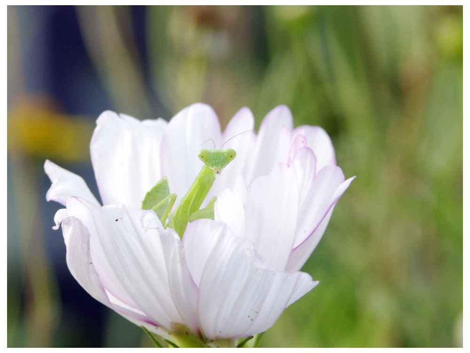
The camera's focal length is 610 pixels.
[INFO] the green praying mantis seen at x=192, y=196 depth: 5 in
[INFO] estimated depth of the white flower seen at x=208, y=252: 4 in
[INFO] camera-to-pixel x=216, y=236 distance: 4 in
